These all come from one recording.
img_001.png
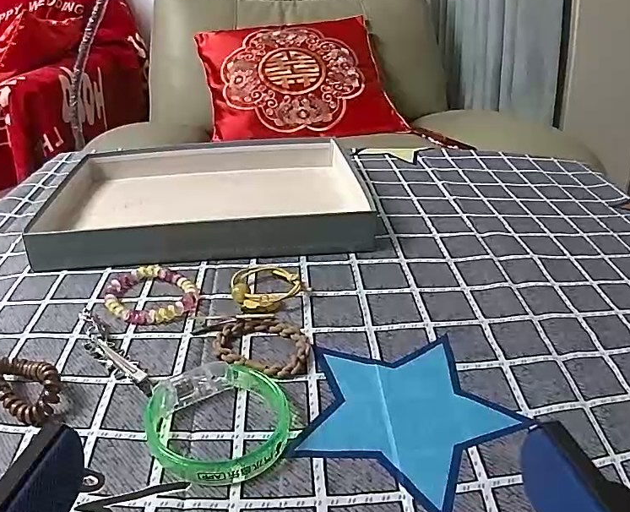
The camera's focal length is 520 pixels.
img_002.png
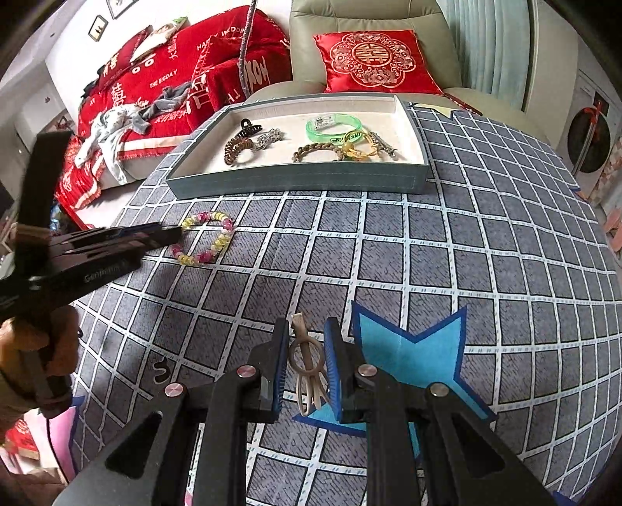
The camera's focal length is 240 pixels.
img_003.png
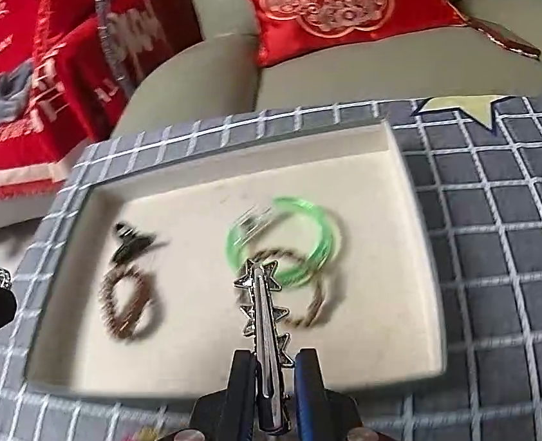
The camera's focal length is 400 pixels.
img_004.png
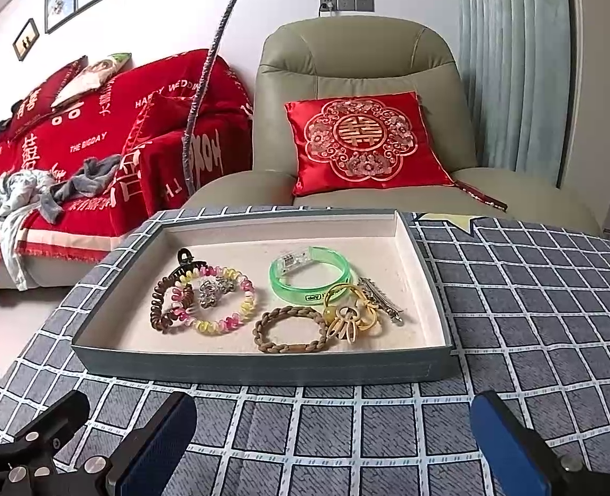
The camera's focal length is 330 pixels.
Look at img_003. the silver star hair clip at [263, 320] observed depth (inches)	5.2
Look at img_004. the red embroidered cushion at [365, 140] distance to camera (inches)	33.0
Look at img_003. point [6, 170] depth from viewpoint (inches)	38.7
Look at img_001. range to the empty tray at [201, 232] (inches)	15.5
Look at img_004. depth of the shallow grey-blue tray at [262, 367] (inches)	7.7
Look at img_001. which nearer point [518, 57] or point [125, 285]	point [125, 285]
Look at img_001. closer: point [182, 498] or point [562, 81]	point [182, 498]
